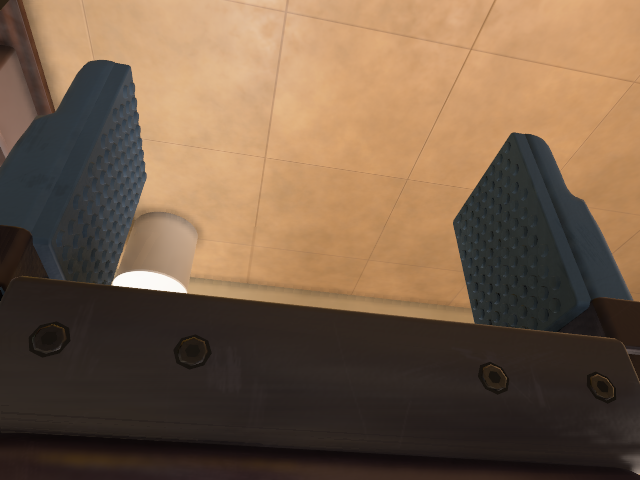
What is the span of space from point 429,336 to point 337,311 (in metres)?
0.014

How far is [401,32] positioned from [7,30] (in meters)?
0.994

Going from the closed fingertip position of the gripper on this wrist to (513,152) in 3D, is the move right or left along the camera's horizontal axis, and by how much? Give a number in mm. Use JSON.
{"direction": "right", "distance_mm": 50}

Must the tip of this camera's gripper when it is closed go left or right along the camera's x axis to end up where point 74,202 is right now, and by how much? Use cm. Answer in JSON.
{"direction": "left", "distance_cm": 4.3}

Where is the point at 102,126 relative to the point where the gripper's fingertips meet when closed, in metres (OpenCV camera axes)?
(-0.043, 0.000, -0.036)

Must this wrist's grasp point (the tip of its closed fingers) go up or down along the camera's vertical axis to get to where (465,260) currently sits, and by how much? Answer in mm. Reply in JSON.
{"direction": "down", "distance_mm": 29}

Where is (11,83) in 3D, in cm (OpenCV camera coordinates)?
(-79.5, -40.3, 120.2)

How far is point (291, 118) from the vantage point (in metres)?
1.437

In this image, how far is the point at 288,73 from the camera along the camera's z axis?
1314mm

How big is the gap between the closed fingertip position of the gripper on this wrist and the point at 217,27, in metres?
1.232

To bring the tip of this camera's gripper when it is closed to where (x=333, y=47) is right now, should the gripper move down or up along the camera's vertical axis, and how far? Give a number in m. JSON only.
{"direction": "up", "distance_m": 0.493}

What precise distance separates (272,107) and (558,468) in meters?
1.419

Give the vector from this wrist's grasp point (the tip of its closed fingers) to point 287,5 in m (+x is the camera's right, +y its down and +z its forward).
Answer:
(-0.081, -0.562, 1.035)

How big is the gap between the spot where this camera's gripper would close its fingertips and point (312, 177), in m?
1.520

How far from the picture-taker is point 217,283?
2.154 m

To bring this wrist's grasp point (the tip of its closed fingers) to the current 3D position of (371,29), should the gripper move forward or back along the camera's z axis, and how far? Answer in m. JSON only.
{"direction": "forward", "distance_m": 1.082}

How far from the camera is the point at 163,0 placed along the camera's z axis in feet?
3.795

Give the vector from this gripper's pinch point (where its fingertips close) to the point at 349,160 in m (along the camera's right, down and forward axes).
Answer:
(0.100, -0.245, 1.442)

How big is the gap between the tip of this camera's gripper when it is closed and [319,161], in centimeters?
146.7

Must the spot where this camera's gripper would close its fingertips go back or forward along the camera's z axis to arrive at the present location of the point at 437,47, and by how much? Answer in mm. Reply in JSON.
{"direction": "forward", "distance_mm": 1120}
